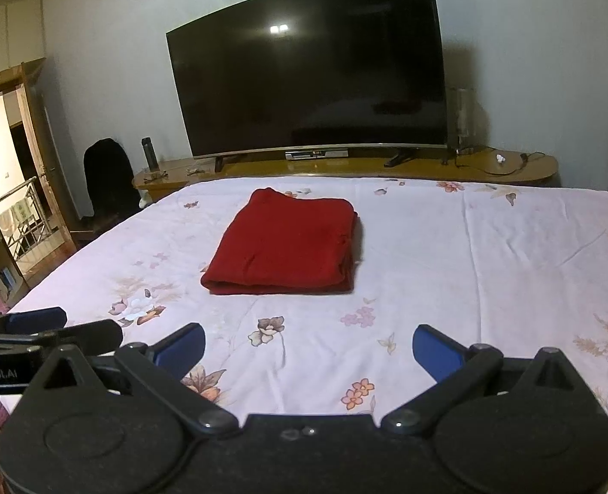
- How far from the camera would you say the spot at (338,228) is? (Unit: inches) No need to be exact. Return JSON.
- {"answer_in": 21}
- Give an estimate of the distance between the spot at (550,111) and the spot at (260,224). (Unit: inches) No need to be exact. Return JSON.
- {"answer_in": 51}
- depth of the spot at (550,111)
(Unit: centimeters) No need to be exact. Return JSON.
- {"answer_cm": 96}
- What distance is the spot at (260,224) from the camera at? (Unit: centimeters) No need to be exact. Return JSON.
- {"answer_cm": 57}
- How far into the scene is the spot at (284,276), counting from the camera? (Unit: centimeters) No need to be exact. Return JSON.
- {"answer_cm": 45}
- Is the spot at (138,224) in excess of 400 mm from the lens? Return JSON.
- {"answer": true}
